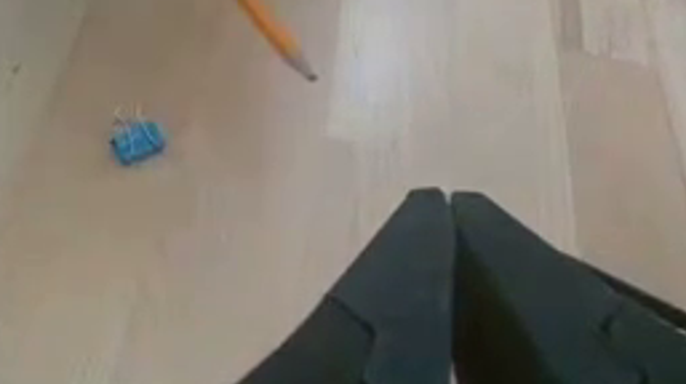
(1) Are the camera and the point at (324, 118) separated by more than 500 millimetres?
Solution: No
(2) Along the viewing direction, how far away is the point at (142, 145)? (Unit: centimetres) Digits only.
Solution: 28.3
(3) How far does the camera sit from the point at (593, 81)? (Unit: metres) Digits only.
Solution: 0.357
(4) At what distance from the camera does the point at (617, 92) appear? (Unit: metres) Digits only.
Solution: 0.357
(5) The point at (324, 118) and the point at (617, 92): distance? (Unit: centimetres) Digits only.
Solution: 13.1
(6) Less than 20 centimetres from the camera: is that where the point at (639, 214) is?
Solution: No
